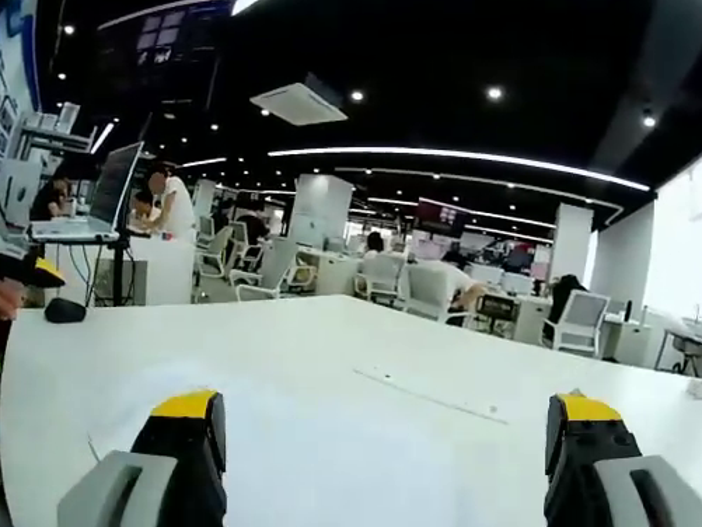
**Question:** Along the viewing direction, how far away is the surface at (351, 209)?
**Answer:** The camera is 5720 mm from the surface at (351, 209).

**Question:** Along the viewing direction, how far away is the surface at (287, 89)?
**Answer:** The camera is 2763 mm from the surface at (287, 89).

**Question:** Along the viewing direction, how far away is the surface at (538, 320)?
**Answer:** The camera is 2490 mm from the surface at (538, 320).

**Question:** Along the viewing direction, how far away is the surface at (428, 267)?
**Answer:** The camera is 2455 mm from the surface at (428, 267).

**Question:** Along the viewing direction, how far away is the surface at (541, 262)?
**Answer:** The camera is 4822 mm from the surface at (541, 262).

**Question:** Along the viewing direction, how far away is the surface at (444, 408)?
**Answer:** The camera is 406 mm from the surface at (444, 408).

